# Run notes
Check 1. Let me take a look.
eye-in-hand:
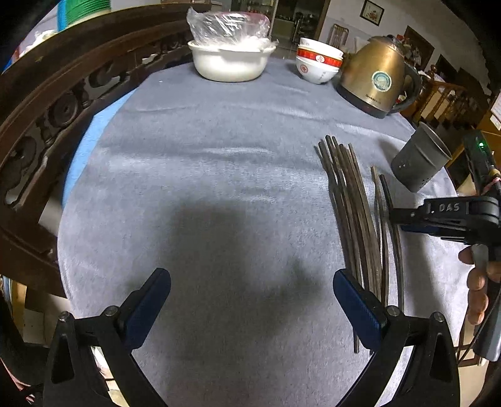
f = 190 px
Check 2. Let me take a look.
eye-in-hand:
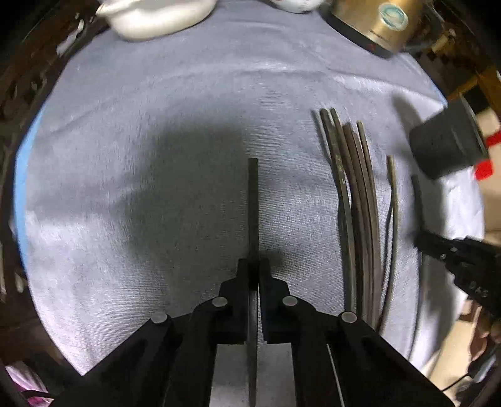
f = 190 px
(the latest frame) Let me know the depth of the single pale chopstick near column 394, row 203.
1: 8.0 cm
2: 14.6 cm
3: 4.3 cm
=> 2
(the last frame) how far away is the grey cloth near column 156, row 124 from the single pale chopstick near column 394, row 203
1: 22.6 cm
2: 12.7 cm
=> 1
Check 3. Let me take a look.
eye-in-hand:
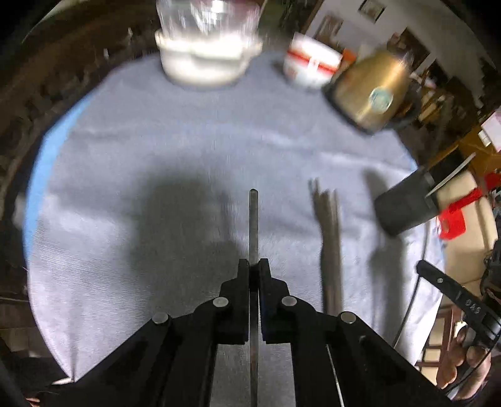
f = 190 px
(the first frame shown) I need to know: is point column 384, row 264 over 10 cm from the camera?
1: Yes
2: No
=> 1
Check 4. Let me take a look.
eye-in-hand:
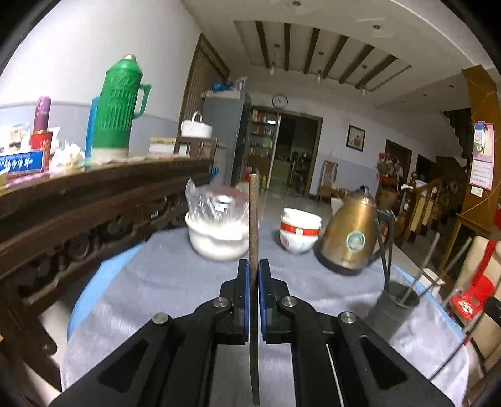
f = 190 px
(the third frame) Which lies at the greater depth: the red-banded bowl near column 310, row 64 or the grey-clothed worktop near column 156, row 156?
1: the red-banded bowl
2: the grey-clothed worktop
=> 1
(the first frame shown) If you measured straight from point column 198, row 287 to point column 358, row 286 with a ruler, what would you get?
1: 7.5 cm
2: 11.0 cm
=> 2
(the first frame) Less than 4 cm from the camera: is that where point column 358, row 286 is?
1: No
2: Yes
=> 1
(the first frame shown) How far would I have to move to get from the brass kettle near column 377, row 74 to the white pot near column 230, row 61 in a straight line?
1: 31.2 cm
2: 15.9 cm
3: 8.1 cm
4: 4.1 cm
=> 1
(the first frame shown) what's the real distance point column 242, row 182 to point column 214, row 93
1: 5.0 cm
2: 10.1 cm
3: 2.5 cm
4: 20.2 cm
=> 4
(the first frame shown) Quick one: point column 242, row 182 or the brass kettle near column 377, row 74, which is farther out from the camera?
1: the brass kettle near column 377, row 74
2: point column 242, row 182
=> 1
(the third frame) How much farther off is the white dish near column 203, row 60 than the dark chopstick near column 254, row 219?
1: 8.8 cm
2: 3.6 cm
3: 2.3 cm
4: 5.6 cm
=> 1
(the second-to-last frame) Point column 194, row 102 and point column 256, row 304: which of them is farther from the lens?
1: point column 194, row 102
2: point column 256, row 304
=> 1
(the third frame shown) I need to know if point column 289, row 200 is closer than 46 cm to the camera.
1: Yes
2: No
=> 1
